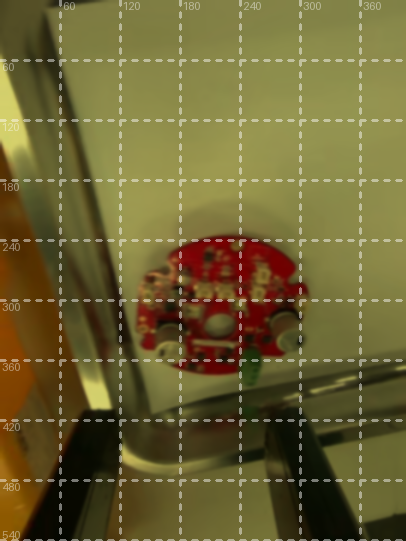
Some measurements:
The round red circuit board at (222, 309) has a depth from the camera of one hundred seventy-seven millimetres.
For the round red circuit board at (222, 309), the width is eighty-six millimetres.
